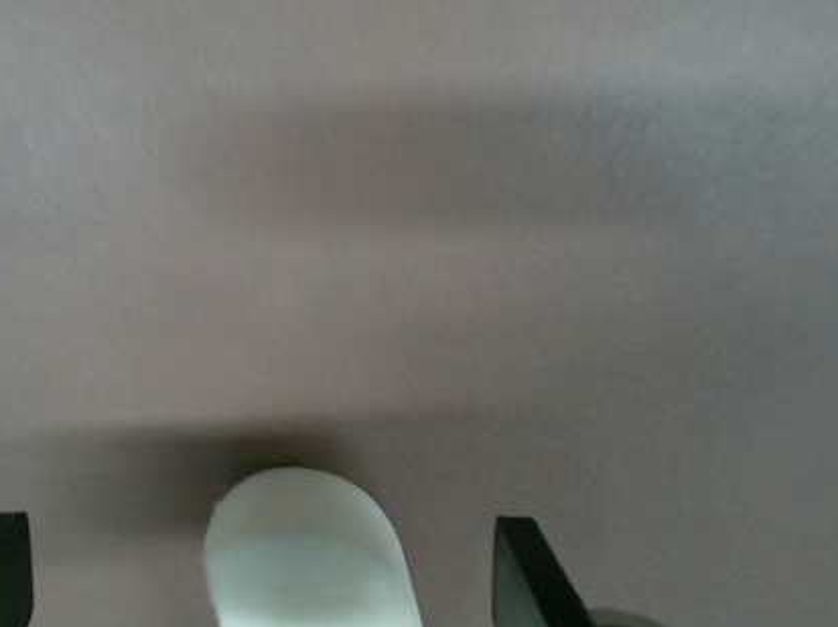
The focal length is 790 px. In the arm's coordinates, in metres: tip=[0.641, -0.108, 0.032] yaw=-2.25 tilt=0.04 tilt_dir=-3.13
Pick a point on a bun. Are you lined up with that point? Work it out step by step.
Bun: at (315, 603)
Going straight down, the gripper lands at: (263, 536)
Gap right in the image ≈ 0.011 m
Gap up in the image ≈ -0.010 m
Image right, in the arm's axes = (cos(yaw), sin(yaw)) = (cos(-2.25), sin(-2.25)) = (-0.628, -0.778)
Image up, in the arm's axes = (-sin(yaw), cos(yaw)) = (0.778, -0.628)
Move = gap right · image right + gap up · image up = 0.011 · (-0.628, -0.778) + (-0.010) · (0.778, -0.628) = (-0.015, -0.002) m
Target = tip + move = (0.641, -0.108) + (-0.015, -0.002) = (0.626, -0.110) m
Distance to move = √((-0.015)² + (-0.002)²) = 0.015 m
Lined up (within 0.02 m)? 0.015 < 0.02, so yes
